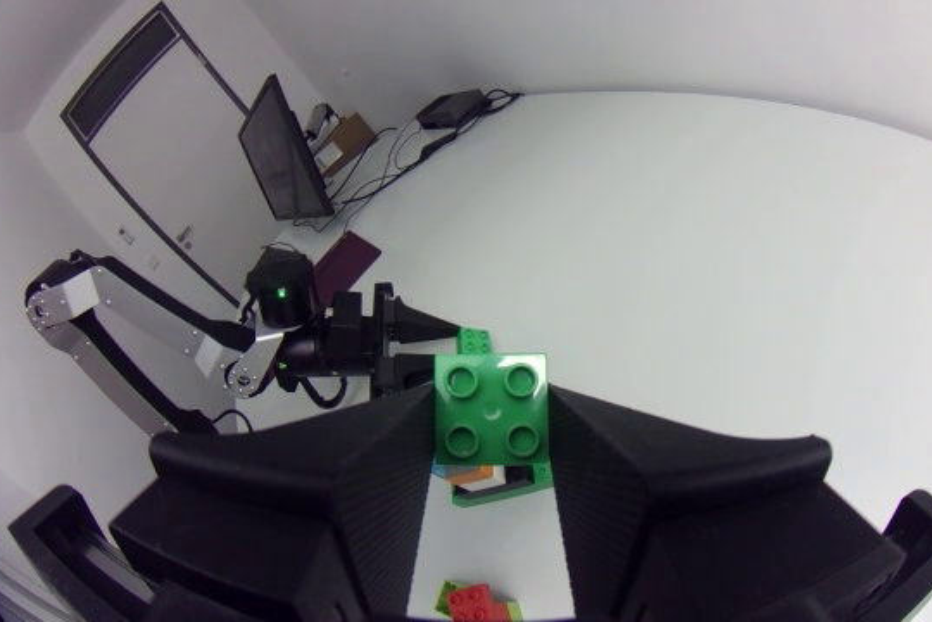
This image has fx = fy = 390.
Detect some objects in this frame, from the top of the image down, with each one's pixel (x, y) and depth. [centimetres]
1. cardboard box: [351, 135], 208.2 cm
2. black computer monitor: [273, 142], 87.8 cm
3. dark red notebook: [352, 254], 78.5 cm
4. red toy brick: [472, 603], 20.8 cm

